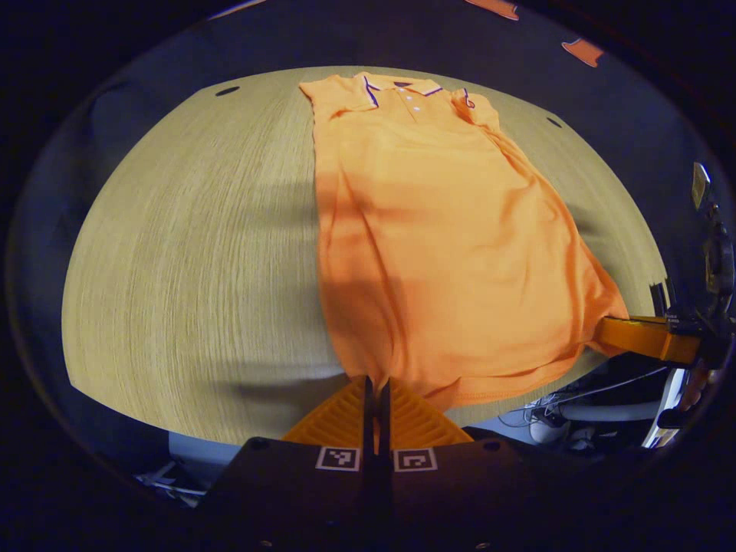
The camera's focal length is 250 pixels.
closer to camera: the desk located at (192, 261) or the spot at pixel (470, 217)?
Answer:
The desk located at (192, 261)
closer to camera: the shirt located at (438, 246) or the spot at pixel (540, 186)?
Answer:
The shirt located at (438, 246)
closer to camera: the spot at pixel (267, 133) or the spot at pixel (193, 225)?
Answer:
The spot at pixel (193, 225)
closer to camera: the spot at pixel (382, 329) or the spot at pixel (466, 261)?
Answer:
The spot at pixel (382, 329)
